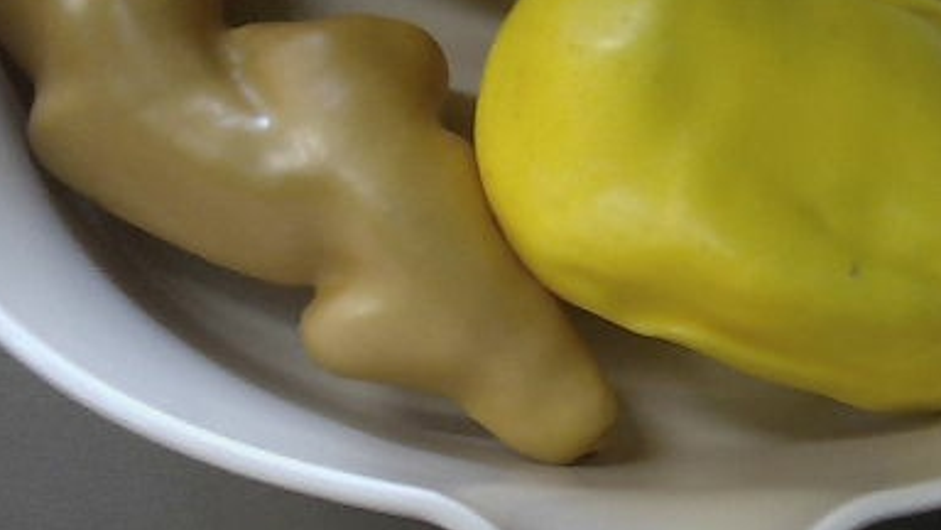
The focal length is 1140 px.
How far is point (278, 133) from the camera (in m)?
0.16
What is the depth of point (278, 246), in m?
0.17
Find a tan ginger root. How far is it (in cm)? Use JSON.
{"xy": [283, 150], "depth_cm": 16.2}
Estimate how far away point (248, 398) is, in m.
0.17
